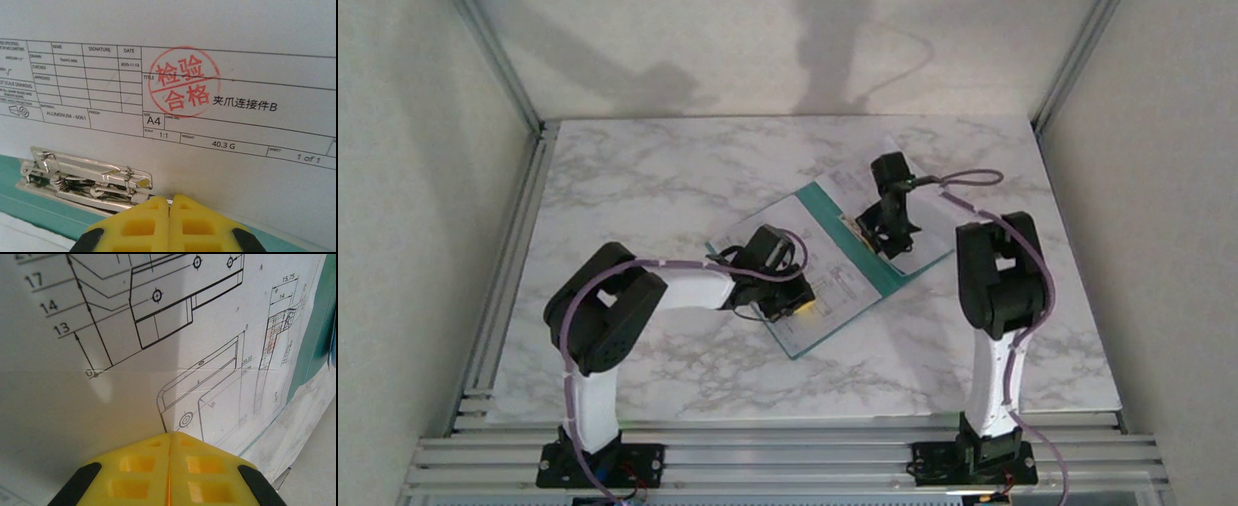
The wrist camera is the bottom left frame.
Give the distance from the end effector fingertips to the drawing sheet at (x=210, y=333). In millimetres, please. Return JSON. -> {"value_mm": 52}
